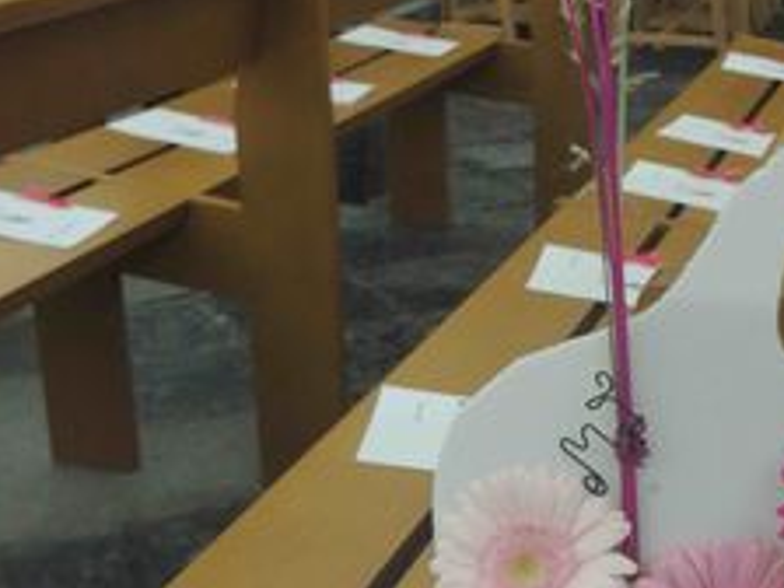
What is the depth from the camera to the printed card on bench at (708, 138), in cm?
299.8
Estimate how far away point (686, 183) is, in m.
2.713
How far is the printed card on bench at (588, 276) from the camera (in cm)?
229.1
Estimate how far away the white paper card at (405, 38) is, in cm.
367.2
